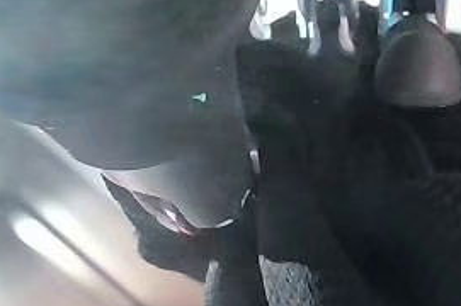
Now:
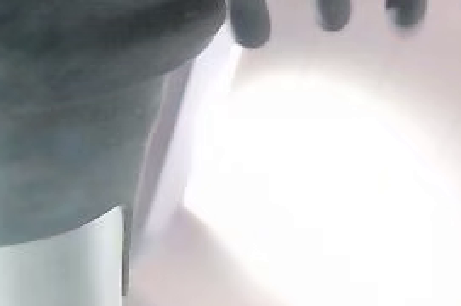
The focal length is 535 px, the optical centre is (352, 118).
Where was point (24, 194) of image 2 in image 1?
moved
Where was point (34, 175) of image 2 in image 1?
moved
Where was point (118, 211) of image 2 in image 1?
on the gripper
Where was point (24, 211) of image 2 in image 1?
moved
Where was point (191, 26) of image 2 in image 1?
on the gripper
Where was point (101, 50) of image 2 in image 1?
on the gripper
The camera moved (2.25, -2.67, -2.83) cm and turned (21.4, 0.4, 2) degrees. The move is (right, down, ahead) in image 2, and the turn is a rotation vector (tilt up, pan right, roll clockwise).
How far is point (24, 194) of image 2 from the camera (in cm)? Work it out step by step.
Match in image 1: it moved, so can't triangulate
Estimated depth ≈ 6.3 cm
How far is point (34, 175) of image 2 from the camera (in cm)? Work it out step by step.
Match in image 1: it moved, so can't triangulate
Estimated depth ≈ 6.3 cm
